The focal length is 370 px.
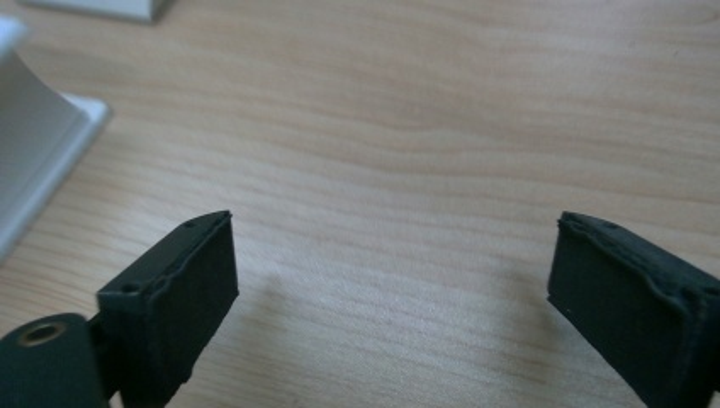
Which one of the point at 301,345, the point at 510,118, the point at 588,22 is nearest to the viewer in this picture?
the point at 301,345

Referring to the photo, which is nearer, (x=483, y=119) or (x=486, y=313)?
(x=486, y=313)

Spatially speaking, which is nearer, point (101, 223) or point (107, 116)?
point (101, 223)

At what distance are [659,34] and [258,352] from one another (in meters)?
0.197

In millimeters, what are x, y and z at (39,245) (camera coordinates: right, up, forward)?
(-107, -14, 122)

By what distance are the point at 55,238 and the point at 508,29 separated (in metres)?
0.191

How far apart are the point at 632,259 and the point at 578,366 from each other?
1.95 inches

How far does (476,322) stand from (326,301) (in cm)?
4.4

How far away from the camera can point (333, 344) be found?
0.105 metres

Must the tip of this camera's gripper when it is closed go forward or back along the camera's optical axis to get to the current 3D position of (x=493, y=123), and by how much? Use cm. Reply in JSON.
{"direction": "forward", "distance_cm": 2.5}

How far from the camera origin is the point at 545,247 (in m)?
0.115

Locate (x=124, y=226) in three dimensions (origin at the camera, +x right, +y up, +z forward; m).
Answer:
(-0.080, -0.008, 0.124)

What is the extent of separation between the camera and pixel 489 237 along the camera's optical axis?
118 millimetres

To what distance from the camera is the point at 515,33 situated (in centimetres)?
15.7

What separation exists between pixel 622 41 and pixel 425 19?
82 mm

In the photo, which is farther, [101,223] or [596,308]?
[101,223]

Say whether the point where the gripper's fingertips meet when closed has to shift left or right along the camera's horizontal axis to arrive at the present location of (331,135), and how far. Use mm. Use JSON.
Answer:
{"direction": "left", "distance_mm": 19}

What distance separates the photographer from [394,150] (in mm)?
134

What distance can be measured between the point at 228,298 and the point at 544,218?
98 mm

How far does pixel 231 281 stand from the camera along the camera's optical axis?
8.8 cm

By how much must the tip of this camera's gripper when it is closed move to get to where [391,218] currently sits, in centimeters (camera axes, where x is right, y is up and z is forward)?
(0.2, 0.2, 1.0)

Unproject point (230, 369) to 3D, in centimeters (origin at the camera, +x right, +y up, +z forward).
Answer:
(-3.6, -4.7, 10.3)

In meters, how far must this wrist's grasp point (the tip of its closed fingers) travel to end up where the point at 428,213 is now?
0.017

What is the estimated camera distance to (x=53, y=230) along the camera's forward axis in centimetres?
12.5

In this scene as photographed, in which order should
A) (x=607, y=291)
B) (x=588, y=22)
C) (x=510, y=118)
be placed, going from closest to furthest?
(x=607, y=291)
(x=510, y=118)
(x=588, y=22)

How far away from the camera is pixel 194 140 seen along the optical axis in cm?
14.0

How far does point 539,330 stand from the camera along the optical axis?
10.4 centimetres
